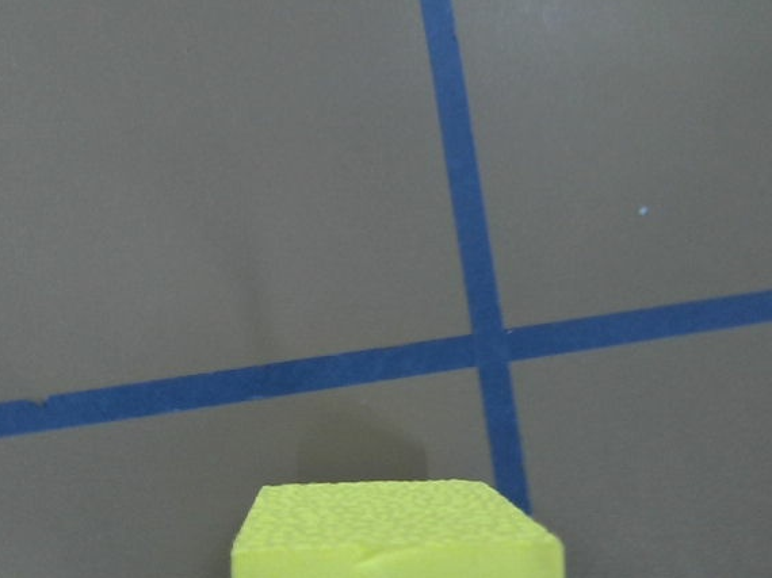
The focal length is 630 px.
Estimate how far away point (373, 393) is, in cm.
19.1
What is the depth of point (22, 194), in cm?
19.0
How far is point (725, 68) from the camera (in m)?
0.21
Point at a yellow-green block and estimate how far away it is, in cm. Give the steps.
Location: (396, 552)
Edges: (232, 547), (562, 547)
Apparent size = 562 − 232 = 330 px
Real size ≈ 6.1 cm
Depth = focal length × real size / apparent size = 630 × 6.1 / 330 = 11.6 cm
